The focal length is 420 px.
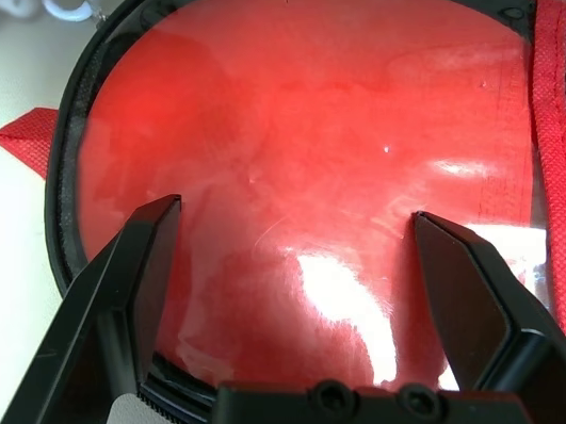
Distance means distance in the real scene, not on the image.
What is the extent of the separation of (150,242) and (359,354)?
6.4 cm

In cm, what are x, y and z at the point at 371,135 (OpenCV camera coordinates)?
(2.7, -2.4, 13.1)

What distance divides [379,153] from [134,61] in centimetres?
8.5

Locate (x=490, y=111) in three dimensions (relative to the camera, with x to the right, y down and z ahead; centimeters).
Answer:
(6.5, -3.2, 13.4)

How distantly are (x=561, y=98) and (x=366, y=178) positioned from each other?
2.77 inches

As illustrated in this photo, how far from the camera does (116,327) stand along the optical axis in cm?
7.8

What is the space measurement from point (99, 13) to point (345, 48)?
4.01 inches

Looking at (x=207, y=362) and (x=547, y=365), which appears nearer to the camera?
(x=547, y=365)

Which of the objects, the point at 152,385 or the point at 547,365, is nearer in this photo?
the point at 547,365

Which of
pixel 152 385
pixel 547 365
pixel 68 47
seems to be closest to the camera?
pixel 547 365

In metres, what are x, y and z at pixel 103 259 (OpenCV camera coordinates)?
(-0.038, 0.010, 0.088)

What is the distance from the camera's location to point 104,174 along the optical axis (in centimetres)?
12.8

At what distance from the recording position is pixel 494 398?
0.064 metres

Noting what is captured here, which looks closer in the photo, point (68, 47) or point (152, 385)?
point (152, 385)

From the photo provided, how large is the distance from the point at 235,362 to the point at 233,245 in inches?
1.28

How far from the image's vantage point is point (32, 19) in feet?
0.528

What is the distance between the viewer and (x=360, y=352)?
0.117 m

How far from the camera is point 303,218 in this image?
12.5cm

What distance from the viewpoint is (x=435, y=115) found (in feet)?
0.432

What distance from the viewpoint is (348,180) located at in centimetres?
12.8

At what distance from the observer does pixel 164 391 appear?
0.376 ft

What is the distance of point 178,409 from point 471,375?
7.4cm

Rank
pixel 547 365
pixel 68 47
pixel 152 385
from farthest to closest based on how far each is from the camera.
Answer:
1. pixel 68 47
2. pixel 152 385
3. pixel 547 365
